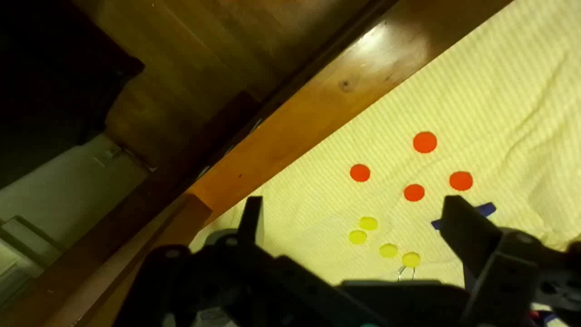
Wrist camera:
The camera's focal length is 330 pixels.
<question>Report the depth value at pixel (544, 154).</question>
<answer>0.44 m.</answer>
<question>Determine the distance from pixel (146, 78) to pixel (152, 154).</question>
<answer>0.40 m.</answer>
<question>For this image, determine the depth of pixel (259, 39).</question>
<answer>1.24 m.</answer>
<question>Any idea how far pixel (79, 164) is from pixel (259, 39)?</question>
<answer>1.08 m.</answer>
<question>In terms of depth, which comes first from the camera: pixel (317, 67) or pixel (152, 154)?</question>
<answer>Pixel (317, 67).</answer>
<question>How far into the scene is pixel (146, 78), counting from the camera?</question>
<answer>1.48 m.</answer>
<question>How much distance separates the camera from pixel (496, 71)?</question>
<answer>0.41 m.</answer>
